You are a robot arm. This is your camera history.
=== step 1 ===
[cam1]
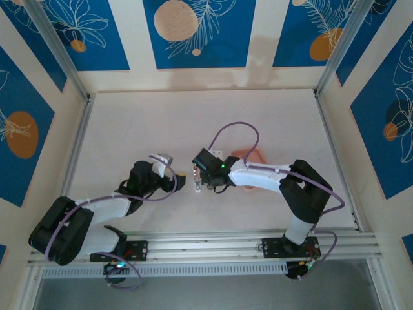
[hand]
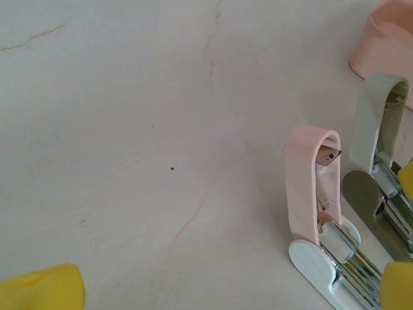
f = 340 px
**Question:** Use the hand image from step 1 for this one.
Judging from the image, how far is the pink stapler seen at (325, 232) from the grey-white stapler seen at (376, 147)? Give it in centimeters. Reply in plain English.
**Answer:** Between the pink stapler seen at (325, 232) and the grey-white stapler seen at (376, 147), the distance is 5.7 cm.

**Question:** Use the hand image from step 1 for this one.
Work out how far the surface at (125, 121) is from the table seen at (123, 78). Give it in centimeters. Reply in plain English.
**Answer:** The direct distance between the surface at (125, 121) and the table seen at (123, 78) works out to 3.6 cm.

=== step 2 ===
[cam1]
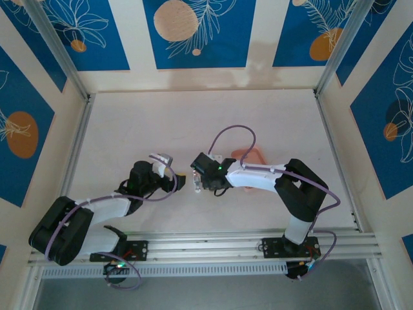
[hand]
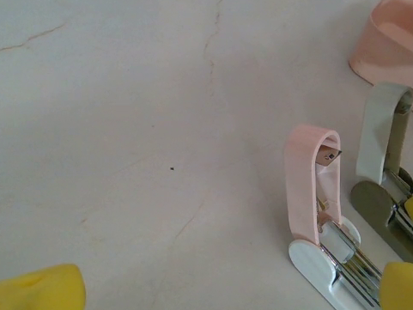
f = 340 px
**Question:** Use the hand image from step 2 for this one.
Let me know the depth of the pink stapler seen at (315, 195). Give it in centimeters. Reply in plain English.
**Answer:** The pink stapler seen at (315, 195) lies at roughly 14.0 cm from the camera.

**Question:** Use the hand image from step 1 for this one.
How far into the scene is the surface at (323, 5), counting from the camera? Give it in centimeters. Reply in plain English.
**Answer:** The camera's distance to the surface at (323, 5) comes out to 33.5 cm.

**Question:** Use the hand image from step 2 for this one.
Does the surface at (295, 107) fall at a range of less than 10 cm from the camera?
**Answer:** No

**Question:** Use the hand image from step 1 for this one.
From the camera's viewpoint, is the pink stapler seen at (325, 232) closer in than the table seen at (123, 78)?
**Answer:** Yes

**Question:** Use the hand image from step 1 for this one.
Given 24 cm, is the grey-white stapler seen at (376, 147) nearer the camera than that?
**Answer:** Yes

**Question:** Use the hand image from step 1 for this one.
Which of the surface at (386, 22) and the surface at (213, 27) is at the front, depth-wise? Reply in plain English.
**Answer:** Between the surface at (386, 22) and the surface at (213, 27), the one that comes first in depth is the surface at (213, 27).

